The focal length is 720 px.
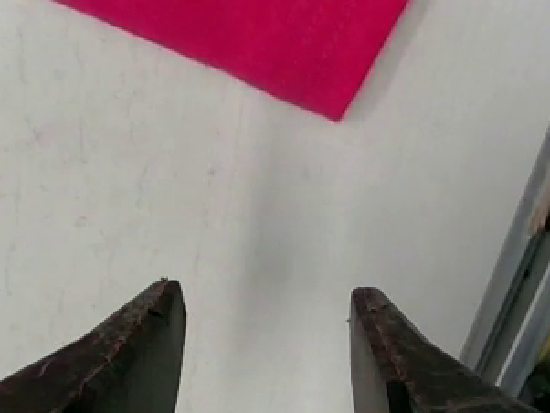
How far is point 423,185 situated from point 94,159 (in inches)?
3.99

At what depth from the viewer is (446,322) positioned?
0.239 metres

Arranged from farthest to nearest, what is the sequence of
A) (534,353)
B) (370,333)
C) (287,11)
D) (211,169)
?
1. (534,353)
2. (211,169)
3. (287,11)
4. (370,333)

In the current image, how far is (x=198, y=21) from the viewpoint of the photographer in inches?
7.92

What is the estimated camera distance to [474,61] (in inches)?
7.94

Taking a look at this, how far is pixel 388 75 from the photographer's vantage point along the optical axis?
8.08 inches

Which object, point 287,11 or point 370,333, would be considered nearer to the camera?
point 370,333

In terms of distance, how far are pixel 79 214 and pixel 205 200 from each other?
0.042 meters

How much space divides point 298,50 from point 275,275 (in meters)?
0.075

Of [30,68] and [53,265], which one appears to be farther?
[53,265]

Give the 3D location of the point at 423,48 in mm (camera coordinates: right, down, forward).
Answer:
(42, -44, 201)

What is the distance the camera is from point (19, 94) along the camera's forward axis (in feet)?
0.706

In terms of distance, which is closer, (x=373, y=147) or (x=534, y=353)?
(x=373, y=147)

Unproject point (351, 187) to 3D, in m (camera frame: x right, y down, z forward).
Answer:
(0.024, -0.006, 0.221)

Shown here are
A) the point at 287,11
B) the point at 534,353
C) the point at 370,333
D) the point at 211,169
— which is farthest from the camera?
the point at 534,353

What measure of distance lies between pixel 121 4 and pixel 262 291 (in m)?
0.100

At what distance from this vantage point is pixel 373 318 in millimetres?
124

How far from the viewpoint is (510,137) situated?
0.210m

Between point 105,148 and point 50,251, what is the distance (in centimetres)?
4.3

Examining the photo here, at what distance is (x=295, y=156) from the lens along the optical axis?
21.8 cm

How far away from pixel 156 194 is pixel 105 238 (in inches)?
0.95

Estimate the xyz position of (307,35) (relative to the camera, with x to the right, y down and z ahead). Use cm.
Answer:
(0.9, -4.7, 20.0)

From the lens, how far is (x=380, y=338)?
113 millimetres
